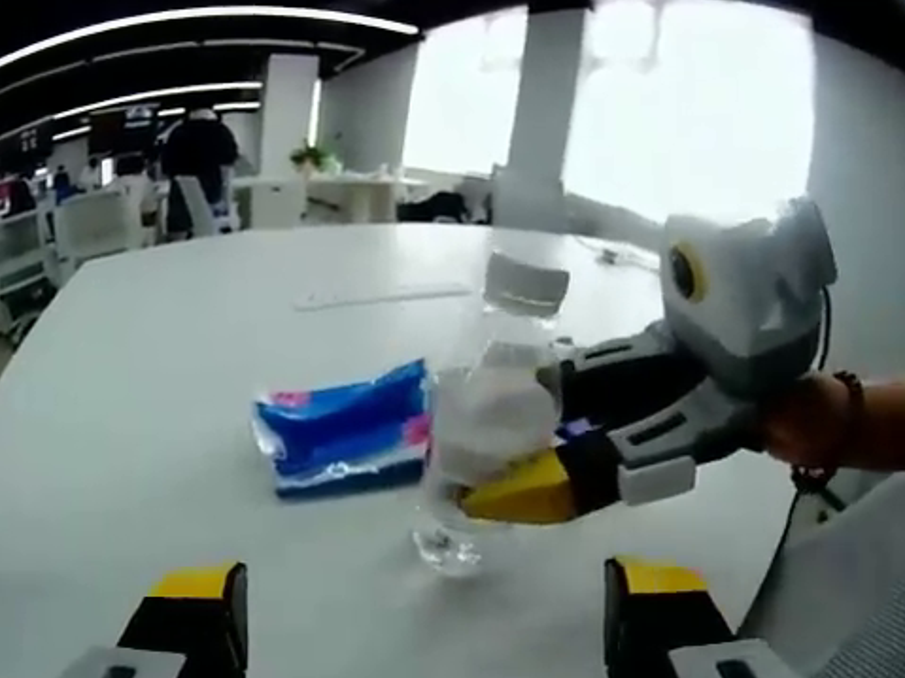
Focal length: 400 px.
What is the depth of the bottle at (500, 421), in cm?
16.7
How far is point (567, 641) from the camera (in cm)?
18.5
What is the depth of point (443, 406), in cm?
16.6
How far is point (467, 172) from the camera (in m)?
3.28
